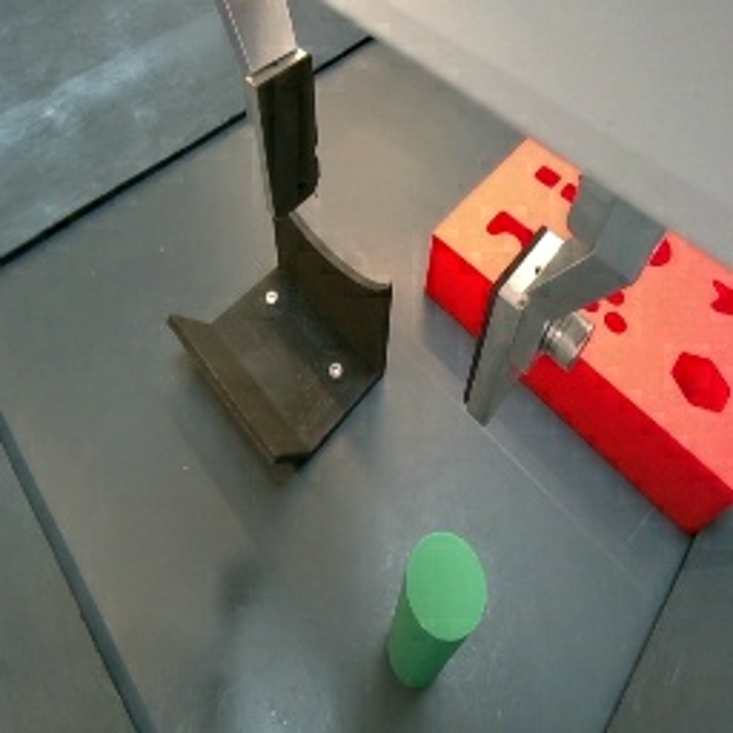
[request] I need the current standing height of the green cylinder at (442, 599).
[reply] 10.0 centimeters
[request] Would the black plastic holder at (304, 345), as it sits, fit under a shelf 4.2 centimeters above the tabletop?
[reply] no
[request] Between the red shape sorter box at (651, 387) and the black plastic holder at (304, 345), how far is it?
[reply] 23.9 centimeters
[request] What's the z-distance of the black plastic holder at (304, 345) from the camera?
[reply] 34.7 centimeters
